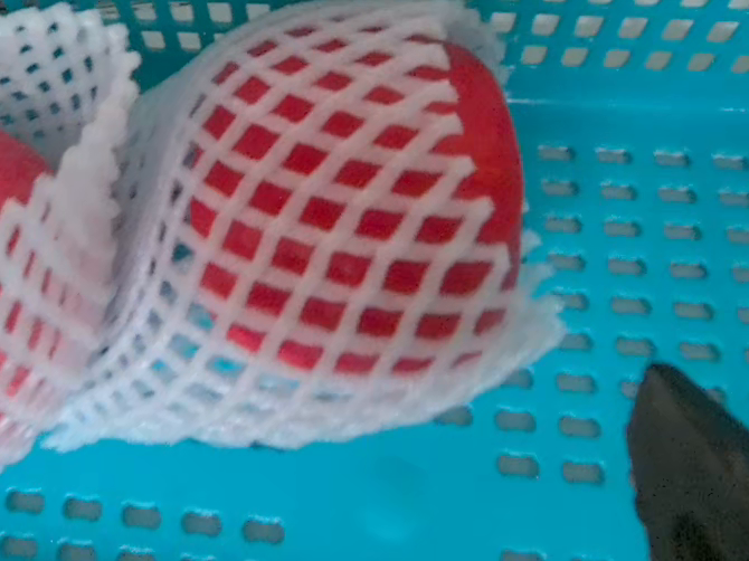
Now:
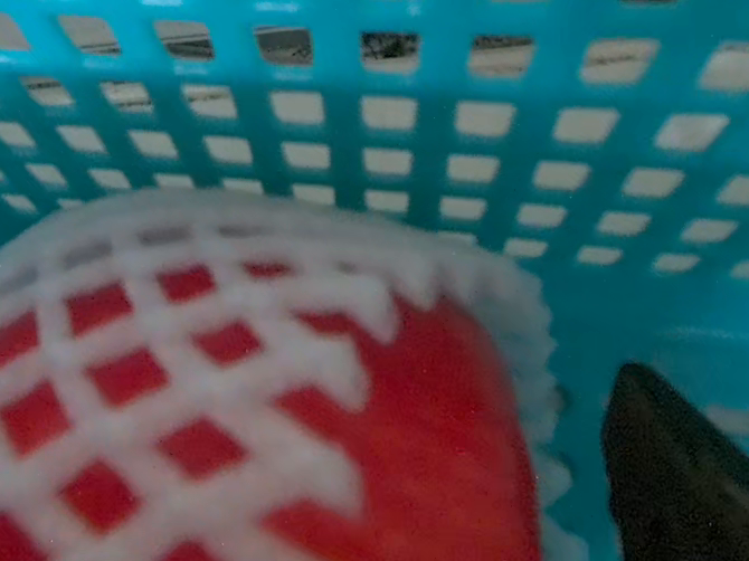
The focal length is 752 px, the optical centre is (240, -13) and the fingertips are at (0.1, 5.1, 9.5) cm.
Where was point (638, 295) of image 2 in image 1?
[555, 82]
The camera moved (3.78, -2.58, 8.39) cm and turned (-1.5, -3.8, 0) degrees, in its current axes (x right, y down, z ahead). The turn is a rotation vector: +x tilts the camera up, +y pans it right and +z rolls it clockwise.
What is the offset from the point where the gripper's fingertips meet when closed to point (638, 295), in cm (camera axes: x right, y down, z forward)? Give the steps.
In image 1: (555, 82)
Lens distortion: small
With the camera's turn undone = (555, 82) rotated by (1.5, 3.8, 0) degrees = (614, 65)
Disparity in y = 65 - 295 = -230 px
Pixels from centre = 65 - (-13) = 78 px
Depth = (focal length · move down - pixels from centre · move ahead) / disparity = (752 · (-2.58) - 78 · 8.39) / (-230) = (-1940.16 - 654.42) / (-230) = -2594.58 / (-230) = 11.3 cm
Right of the camera ≈ 6.0 cm
Down from the camera ≈ 4.3 cm
From the fingertips = (right, down, depth) - fingertips = (6.0, 4.3, 11.3) - (0.1, 5.1, 9.5) = (5.9, -0.8, 1.8) cm
Would closing now pinch that exact spot? no
